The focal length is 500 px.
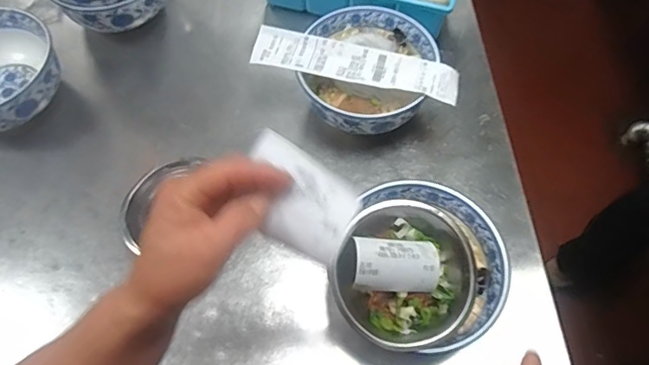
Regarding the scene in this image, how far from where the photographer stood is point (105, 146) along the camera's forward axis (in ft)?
2.088

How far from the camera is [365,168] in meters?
0.616

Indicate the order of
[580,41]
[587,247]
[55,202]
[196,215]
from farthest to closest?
1. [580,41]
2. [587,247]
3. [55,202]
4. [196,215]

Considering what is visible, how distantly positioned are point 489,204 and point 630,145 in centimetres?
108.2

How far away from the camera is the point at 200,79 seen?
686 mm

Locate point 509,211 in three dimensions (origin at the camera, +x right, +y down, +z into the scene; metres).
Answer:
(0.220, 0.034, 0.591)

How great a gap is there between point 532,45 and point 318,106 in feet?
4.295

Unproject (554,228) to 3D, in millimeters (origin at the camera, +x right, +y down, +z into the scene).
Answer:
(736, 148, 1593)

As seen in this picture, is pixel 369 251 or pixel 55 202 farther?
pixel 55 202

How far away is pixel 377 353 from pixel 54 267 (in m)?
0.371

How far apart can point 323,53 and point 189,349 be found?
1.205 ft

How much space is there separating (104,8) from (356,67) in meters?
0.339

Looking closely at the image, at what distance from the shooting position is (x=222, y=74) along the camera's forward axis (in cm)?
68.8

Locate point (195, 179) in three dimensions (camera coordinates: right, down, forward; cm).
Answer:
(-7.6, -0.2, 29.3)

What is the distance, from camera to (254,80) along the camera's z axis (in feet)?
2.231

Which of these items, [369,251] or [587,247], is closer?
[369,251]

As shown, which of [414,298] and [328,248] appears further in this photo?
[414,298]

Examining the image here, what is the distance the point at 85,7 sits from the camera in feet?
2.106

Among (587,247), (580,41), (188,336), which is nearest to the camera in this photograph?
(188,336)

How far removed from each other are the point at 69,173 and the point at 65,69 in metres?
0.164

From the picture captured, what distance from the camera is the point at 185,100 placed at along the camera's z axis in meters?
0.671

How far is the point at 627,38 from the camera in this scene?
1.437 meters

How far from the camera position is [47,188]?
60.2 centimetres
